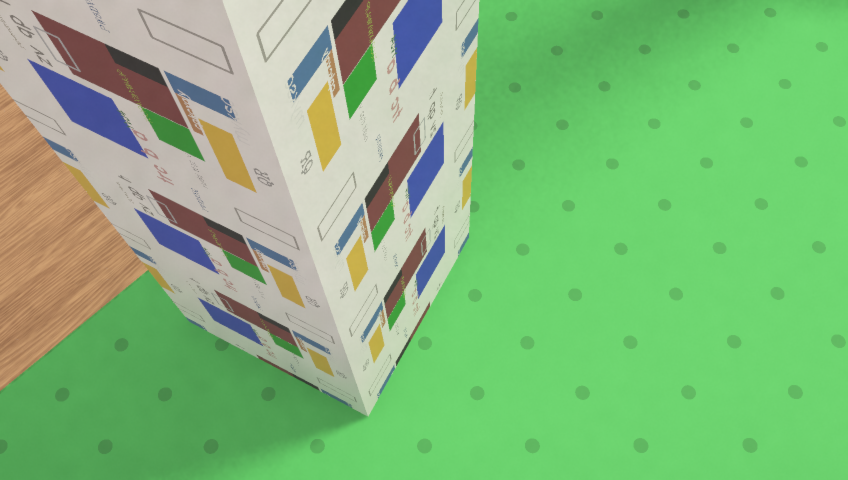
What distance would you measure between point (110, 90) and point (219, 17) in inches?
1.99

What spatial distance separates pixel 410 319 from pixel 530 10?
0.153 metres

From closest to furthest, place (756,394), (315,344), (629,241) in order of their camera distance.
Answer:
(315,344) < (756,394) < (629,241)

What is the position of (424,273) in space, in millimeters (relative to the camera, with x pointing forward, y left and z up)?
(278, 0, -11)

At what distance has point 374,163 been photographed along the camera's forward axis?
0.185 metres

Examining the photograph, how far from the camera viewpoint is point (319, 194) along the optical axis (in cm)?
16.4

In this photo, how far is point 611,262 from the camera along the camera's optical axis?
316mm

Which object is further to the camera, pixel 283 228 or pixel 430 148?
pixel 430 148

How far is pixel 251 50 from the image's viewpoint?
11.7cm

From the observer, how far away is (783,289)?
310mm

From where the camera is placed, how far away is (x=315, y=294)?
0.197 metres

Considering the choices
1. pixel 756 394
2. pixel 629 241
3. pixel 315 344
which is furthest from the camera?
pixel 629 241

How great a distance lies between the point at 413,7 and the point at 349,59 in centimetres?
2.4

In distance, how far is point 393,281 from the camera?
245 mm

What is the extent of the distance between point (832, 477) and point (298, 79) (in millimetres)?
234

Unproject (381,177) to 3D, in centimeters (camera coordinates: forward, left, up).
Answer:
(19.4, 0.9, 1.4)

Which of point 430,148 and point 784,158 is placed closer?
point 430,148

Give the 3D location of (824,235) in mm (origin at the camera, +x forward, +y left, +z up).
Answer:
(318, -146, 2)

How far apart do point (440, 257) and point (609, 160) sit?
0.285ft

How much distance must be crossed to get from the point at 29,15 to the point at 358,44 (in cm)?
5.3

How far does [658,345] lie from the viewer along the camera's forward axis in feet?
0.991

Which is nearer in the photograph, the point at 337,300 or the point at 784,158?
the point at 337,300

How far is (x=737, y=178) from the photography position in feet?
1.080
